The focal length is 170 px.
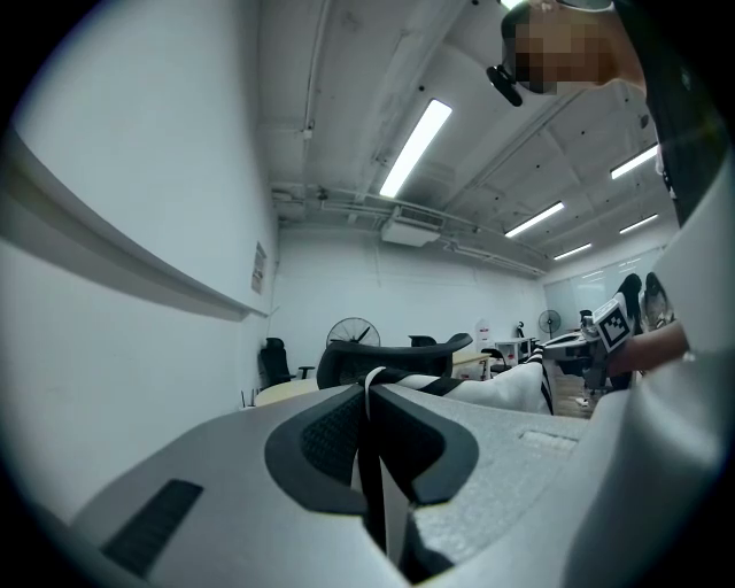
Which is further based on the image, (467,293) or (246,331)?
(467,293)

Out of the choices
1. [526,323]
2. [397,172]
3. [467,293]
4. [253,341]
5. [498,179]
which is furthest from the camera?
[526,323]

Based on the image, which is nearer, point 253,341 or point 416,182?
point 253,341

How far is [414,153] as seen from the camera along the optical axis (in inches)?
54.75

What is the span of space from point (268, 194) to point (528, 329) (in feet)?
23.951

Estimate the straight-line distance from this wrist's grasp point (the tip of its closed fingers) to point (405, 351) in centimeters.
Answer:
17.4

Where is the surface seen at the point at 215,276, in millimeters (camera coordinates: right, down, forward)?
(-1039, -135, 959)

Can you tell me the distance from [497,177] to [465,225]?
121.5 cm

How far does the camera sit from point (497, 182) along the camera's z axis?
2438 millimetres

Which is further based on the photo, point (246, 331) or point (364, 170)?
point (364, 170)

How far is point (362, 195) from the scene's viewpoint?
2423 millimetres

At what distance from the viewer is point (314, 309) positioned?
265.3 cm

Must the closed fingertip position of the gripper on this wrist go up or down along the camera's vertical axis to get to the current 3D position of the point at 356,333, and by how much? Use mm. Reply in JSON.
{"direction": "down", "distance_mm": 498}

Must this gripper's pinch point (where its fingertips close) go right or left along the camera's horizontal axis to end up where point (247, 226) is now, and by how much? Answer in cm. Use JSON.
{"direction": "left", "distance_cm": 116.9}

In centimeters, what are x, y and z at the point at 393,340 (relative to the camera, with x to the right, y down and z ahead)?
(44.3, 77.5, 294.5)

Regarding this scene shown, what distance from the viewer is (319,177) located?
217.1 centimetres

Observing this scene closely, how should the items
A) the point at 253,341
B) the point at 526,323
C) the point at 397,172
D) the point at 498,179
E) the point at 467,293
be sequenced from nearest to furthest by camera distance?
the point at 397,172 → the point at 253,341 → the point at 498,179 → the point at 467,293 → the point at 526,323

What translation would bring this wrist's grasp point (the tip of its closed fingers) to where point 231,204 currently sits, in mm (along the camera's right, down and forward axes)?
(-1067, -762, 945)

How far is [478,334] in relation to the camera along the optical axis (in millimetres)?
3570

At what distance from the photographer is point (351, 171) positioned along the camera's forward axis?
83.57 inches

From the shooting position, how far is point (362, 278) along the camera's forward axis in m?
3.014

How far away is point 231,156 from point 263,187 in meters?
0.870

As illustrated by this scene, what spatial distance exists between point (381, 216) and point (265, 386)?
3.228 metres

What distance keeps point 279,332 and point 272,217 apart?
5.577 feet

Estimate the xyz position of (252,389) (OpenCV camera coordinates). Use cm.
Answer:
(-135.4, 110.2, 167.1)

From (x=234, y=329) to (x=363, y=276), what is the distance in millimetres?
2110

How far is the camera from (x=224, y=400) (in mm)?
1109
